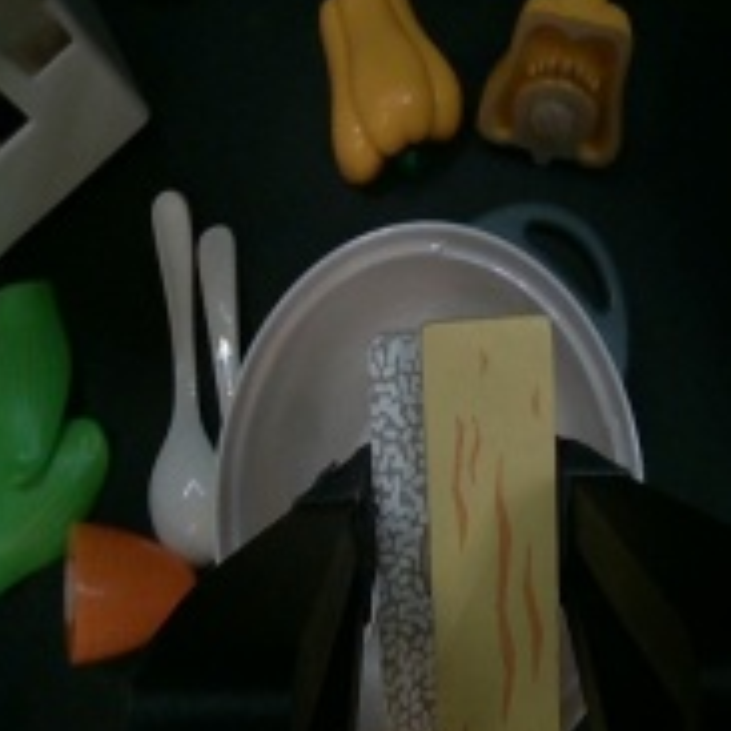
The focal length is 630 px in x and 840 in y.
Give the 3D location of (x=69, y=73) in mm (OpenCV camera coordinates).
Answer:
(-100, -74, 225)

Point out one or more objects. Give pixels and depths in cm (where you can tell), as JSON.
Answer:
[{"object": "egg sushi", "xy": [501, 565]}, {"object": "white pot", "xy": [305, 333], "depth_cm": 19.5}, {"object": "carrot", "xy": [121, 585], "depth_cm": 22.5}, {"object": "spoon", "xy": [185, 365], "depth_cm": 25.1}, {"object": "yellow pepper", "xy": [385, 65], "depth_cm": 23.6}]

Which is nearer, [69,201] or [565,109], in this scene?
[565,109]

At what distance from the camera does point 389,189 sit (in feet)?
0.831

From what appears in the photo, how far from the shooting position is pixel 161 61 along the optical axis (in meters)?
0.275

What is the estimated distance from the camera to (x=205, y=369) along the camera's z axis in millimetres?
255

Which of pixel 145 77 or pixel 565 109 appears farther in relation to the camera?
pixel 145 77

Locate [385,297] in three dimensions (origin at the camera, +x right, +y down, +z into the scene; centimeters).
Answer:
(0.7, -1.6, 19.9)

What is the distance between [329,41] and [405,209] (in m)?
0.058

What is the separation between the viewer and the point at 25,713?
24.1 cm

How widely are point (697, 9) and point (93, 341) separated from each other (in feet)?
0.868

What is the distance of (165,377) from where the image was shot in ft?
0.840

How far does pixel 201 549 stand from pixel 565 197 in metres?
0.172

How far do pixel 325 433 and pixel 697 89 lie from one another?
7.07 inches

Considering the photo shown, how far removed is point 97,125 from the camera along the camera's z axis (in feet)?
0.819

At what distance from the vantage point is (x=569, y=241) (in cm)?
19.8

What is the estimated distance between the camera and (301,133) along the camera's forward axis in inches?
10.31
